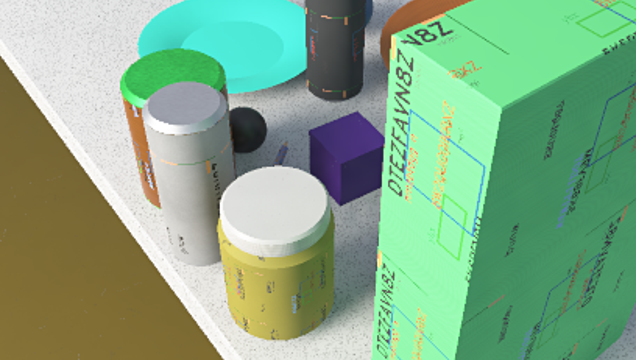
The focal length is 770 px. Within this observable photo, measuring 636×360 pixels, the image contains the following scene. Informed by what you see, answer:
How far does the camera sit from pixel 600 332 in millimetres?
481

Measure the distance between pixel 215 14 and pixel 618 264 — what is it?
523 mm

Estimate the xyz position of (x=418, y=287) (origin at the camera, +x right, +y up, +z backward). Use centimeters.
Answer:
(4.5, -4.8, -34.1)

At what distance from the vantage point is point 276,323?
0.508 m

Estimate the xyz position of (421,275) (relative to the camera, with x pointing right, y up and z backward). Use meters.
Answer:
(0.045, -0.041, -0.334)

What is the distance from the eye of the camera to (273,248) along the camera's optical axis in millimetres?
462

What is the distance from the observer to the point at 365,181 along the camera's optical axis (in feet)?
2.020

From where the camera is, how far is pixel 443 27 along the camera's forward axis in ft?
0.913

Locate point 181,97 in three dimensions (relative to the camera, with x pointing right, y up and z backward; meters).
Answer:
(-0.087, 0.054, -0.504)

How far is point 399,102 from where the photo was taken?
29.0 centimetres

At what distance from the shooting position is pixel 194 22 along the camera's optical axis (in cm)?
79.8

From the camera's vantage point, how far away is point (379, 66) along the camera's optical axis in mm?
755

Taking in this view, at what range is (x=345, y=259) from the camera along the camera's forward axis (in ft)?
1.898
